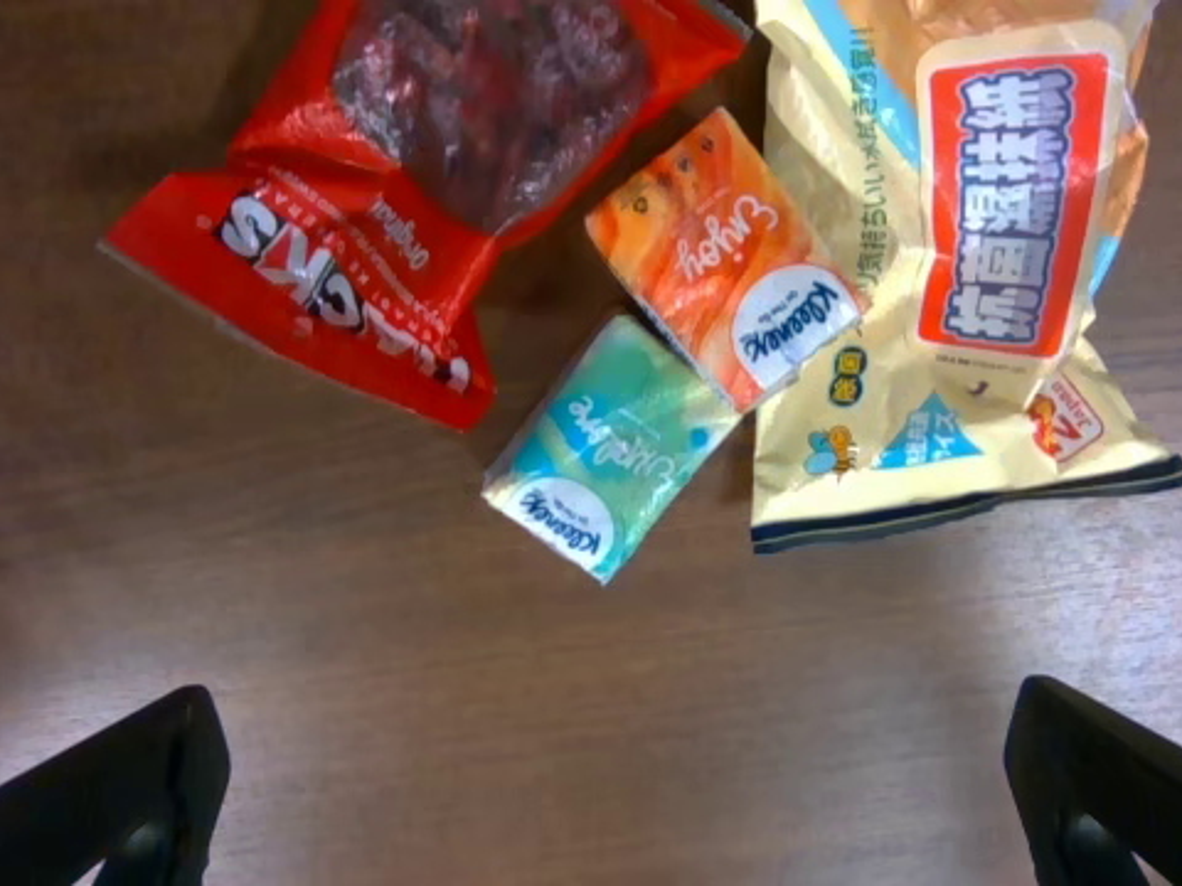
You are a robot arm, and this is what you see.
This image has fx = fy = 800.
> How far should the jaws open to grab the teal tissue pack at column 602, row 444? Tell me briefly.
Just about 2.8 inches.
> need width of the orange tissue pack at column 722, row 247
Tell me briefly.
Looks like 2.0 inches.
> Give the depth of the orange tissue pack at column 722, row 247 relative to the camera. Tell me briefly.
8.9 inches or so.
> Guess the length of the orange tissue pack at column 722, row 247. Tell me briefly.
I'd guess 2.9 inches.
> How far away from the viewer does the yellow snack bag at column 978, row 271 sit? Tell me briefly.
9.5 inches, roughly.
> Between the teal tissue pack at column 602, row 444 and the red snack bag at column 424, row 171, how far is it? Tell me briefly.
They're about 3.7 inches apart.
